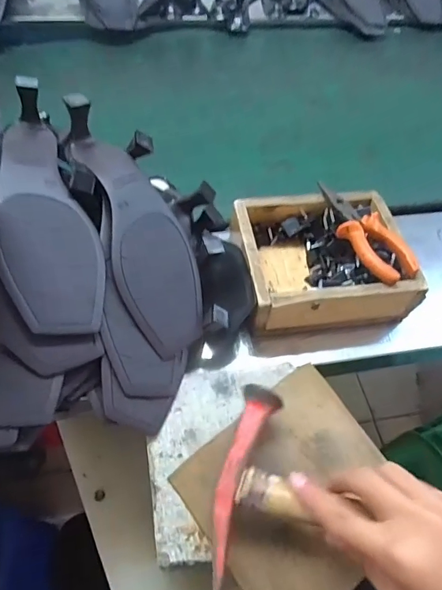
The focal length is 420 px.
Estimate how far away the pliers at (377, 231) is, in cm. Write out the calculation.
Edges: (319, 182), (407, 278)
True size across the line of sight ~ 14.2 cm
Size in pixels = sqrt((407 - 319)**2 + (278 - 182)**2) = 130 px
Distance = focal length * true size / size in pixels = 420 * 14.2 / 130 = 45.9 cm
